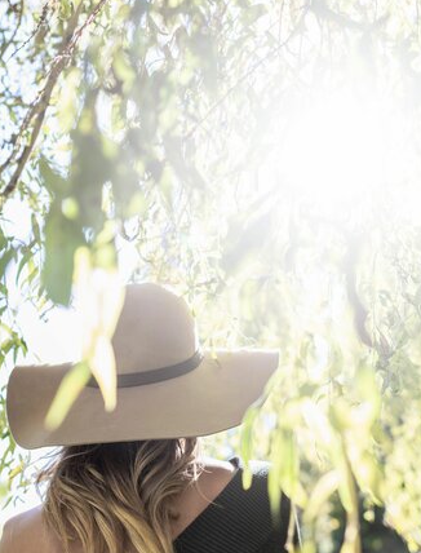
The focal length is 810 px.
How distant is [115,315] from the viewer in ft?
1.68

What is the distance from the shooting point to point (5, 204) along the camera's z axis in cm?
158

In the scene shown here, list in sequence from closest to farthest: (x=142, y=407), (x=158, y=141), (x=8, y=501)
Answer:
(x=158, y=141)
(x=142, y=407)
(x=8, y=501)

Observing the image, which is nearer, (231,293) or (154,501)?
(231,293)

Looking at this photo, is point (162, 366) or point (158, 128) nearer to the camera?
point (158, 128)

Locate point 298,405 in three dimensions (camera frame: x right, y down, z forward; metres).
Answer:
(0.07, 0.10, 0.62)

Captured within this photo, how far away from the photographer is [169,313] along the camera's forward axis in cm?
146

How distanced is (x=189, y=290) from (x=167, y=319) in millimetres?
96

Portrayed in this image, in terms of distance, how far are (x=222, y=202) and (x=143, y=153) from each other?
28.6 inches

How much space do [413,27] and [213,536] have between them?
34.0 inches

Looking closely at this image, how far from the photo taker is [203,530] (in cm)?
128

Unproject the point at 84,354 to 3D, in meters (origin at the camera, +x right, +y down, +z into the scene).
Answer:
(-0.08, 0.05, 0.50)

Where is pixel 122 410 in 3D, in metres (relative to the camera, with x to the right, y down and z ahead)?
(-0.14, 0.21, 1.32)

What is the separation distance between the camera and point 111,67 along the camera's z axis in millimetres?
709

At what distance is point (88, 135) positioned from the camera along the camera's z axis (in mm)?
573

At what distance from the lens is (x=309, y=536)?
1.88ft

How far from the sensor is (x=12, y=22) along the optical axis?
7.15ft

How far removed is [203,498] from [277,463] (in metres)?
0.71

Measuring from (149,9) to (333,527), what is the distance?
690 cm

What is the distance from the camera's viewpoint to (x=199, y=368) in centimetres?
146

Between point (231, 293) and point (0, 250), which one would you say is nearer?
point (231, 293)

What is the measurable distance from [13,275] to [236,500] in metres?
0.55

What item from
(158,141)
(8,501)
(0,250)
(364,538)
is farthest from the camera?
(364,538)
